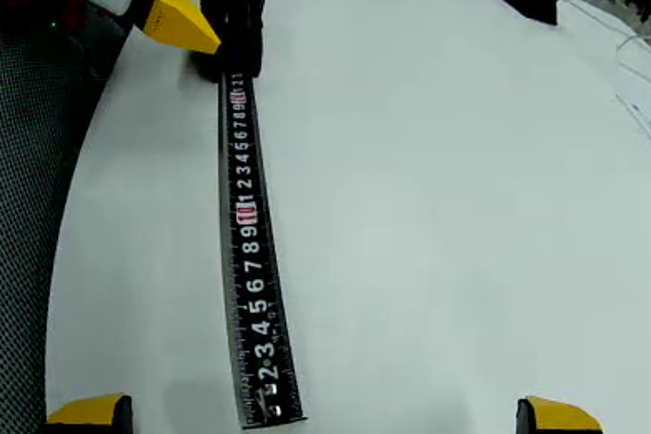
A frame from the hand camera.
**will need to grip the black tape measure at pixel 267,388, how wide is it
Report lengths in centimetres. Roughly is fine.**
About 2 cm.

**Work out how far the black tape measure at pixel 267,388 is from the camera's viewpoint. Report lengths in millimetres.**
About 127 mm.

